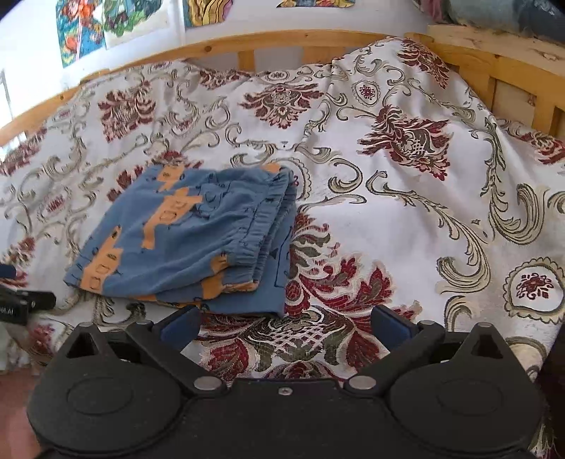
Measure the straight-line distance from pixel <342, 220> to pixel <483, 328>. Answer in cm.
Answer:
16.4
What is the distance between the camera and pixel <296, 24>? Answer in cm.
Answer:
59.2
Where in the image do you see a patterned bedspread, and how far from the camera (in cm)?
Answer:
<406, 219>, 21.9 centimetres
